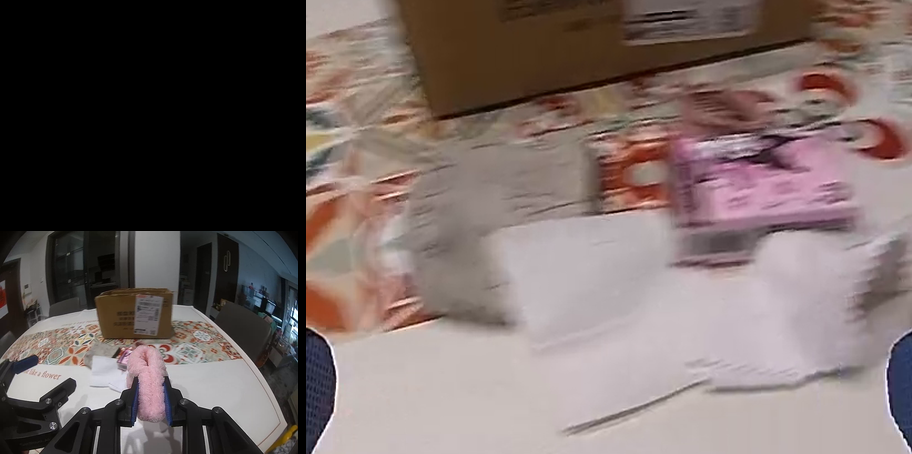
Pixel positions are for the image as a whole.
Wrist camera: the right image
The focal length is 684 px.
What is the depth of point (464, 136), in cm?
34.6
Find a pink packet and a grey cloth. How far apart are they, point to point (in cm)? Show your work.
Pink packet: at (759, 192), depth: about 25.7 cm
Grey cloth: at (476, 231), depth: about 27.0 cm
Offset across the image: about 11.2 cm
Depth offset = 27.0 - 25.7 = 1.3 cm
Straight-line distance = sqrt(offset across the image^2 + depth offset^2) = sqrt(11.2^2 + 1.3^2) = 11.3 cm
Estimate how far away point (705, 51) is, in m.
0.377
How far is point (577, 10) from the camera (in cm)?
34.0
